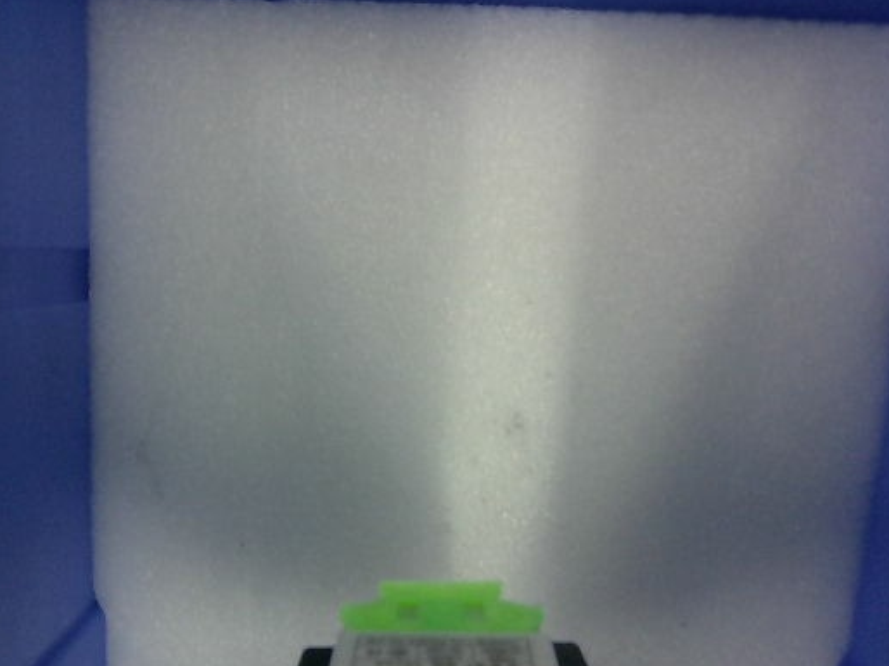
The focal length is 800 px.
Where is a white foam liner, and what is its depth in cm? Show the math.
Location: (474, 326)
Endpoints: (94, 396), (882, 396)
Span in pixels = 882 − 94 = 788 px
Actual span ≈ 19.4 cm
Distance from the camera = focal length × actual span / span in pixels = 800 × 19.4 / 788 = 19.7 cm
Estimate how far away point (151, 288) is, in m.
0.19
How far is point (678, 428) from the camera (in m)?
0.19
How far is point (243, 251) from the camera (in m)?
0.19
